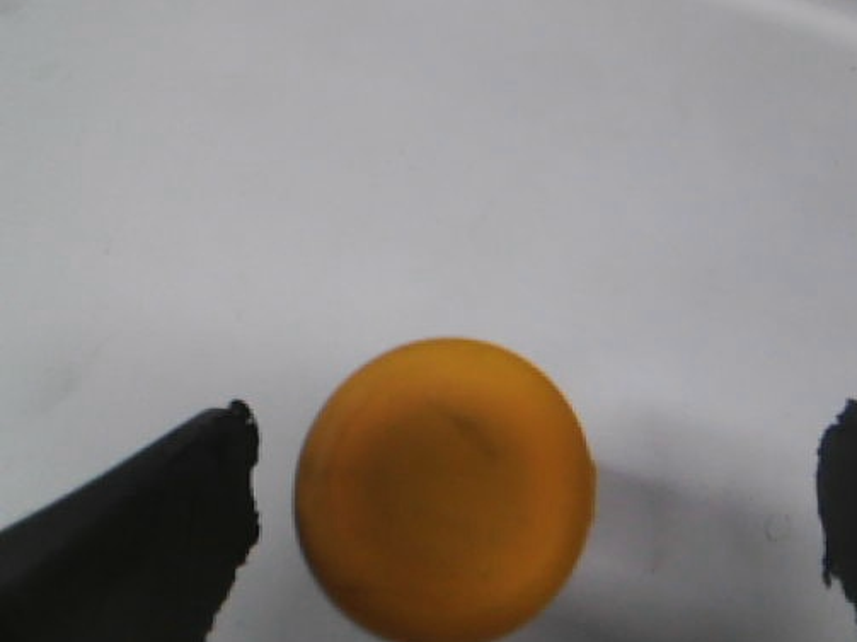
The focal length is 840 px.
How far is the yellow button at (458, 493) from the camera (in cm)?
10.7
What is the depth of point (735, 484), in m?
0.186
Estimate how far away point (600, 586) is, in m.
0.177
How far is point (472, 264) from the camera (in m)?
0.196
